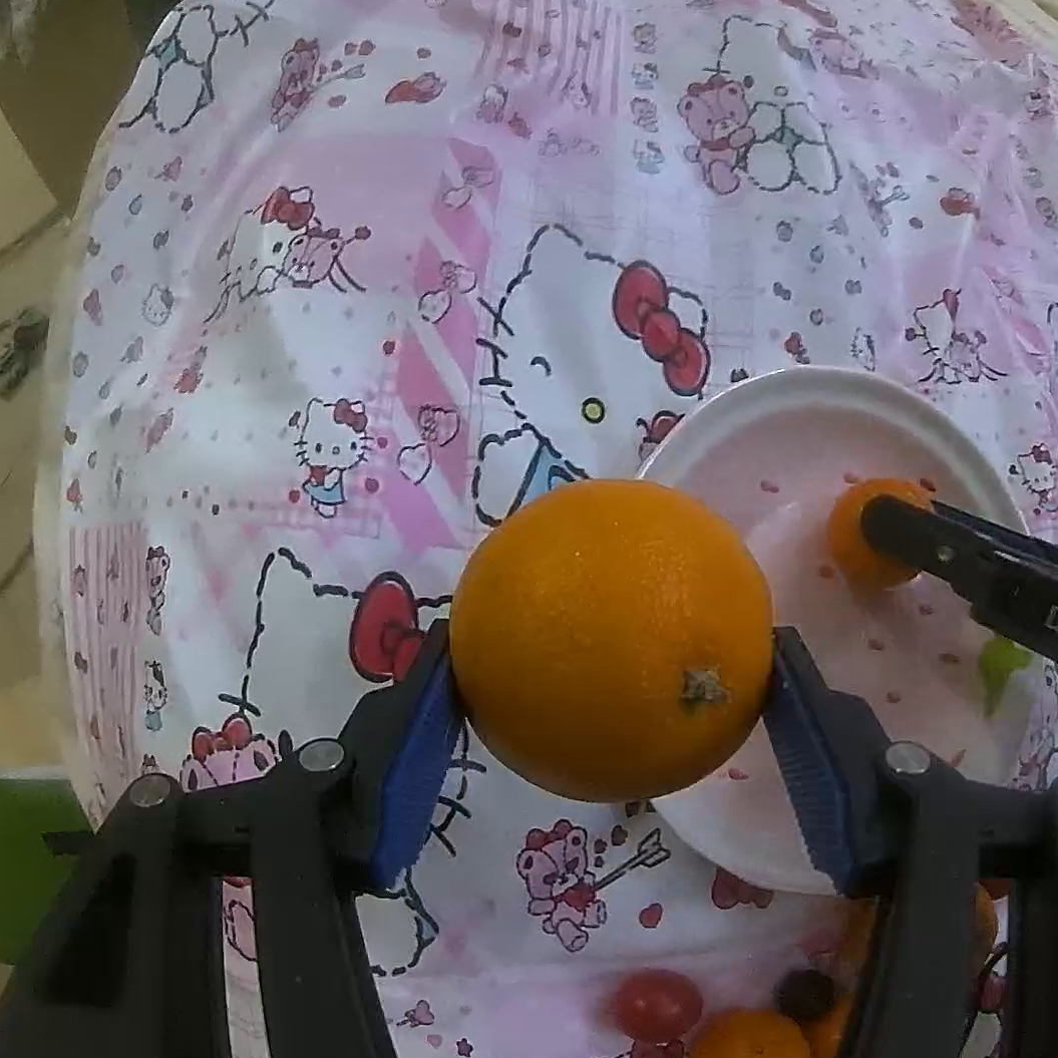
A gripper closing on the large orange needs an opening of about 55 millimeters.
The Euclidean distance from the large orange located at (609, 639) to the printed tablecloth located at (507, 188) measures 210 millimeters.
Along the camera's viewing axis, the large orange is 91 millimeters out.
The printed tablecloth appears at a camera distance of 235 millimeters.
